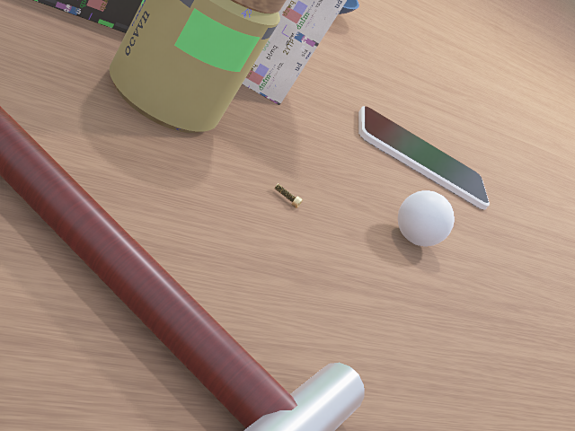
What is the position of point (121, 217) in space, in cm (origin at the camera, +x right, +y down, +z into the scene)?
(-9.2, 0.1, 45.3)

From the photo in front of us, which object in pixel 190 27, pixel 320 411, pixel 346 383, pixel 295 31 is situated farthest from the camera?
pixel 295 31

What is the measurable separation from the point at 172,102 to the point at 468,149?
1.481ft

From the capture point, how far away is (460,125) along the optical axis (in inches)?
37.74

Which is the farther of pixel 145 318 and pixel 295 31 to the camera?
pixel 295 31

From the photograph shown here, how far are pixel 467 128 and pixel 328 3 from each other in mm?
362

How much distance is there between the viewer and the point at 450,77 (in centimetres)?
111.2

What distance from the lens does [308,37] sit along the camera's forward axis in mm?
671

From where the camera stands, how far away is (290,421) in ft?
1.170

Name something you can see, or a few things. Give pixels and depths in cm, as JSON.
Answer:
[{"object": "phone", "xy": [422, 157], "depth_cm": 77.3}]

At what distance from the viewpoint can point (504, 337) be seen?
0.594 meters

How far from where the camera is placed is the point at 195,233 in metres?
0.481

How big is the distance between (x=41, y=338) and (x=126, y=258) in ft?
0.185

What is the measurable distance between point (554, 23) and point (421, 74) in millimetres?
1346

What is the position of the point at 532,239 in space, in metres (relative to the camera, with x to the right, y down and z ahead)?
(0.236, 0.023, 0.788)

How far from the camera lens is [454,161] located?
32.12 inches

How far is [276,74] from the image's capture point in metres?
0.688

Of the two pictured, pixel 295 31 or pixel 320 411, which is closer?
pixel 320 411
